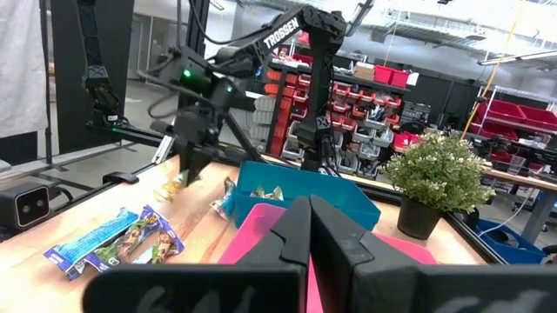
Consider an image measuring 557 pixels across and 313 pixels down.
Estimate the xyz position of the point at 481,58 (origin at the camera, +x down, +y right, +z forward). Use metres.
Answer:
(-1.435, 2.918, 4.040)

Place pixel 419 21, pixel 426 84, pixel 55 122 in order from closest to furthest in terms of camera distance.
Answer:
pixel 55 122, pixel 426 84, pixel 419 21

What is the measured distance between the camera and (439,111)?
359.8cm

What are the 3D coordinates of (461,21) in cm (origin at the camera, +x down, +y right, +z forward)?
(-185.1, 246.4, 378.5)

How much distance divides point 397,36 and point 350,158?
9.622 feet

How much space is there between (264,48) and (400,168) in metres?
0.350

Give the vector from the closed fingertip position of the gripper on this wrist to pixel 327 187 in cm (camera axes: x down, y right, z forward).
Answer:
(4.5, 9.4, 50.5)

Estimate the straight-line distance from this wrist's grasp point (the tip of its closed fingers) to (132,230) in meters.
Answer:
0.333

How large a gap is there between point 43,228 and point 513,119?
4184 mm

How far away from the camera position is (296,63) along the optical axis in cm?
277.4

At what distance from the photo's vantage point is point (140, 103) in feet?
13.007

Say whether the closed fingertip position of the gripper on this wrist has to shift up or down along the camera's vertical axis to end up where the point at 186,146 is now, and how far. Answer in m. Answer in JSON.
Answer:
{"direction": "up", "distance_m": 0.039}

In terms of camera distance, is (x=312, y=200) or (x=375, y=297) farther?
(x=312, y=200)

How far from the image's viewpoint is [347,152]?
234.5 centimetres

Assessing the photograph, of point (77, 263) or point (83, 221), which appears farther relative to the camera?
point (83, 221)

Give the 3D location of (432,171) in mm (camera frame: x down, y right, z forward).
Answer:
(25, 275, 504)

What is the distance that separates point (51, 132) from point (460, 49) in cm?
508.1

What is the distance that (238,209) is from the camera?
1.470ft

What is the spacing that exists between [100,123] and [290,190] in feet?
1.910

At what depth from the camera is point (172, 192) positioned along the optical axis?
1.704 ft

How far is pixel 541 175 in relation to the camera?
8.307 feet

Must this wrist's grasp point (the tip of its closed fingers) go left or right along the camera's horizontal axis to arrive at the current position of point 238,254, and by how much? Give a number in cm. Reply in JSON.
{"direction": "left", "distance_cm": 6.1}

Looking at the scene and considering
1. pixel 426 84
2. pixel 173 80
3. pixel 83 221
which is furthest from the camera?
pixel 426 84

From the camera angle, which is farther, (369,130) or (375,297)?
(369,130)

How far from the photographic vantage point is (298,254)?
0.062 m

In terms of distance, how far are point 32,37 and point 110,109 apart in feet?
5.938

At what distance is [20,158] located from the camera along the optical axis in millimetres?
2145
